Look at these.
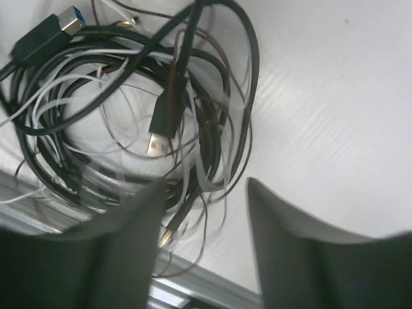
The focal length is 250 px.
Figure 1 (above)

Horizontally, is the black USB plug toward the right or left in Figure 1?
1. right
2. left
2
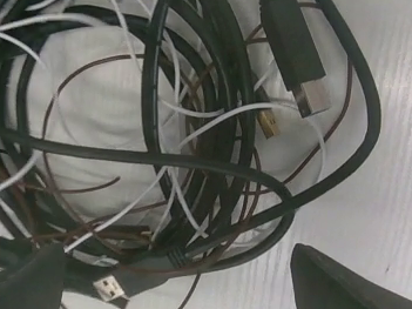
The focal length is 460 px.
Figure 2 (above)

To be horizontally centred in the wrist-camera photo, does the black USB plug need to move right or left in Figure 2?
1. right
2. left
2
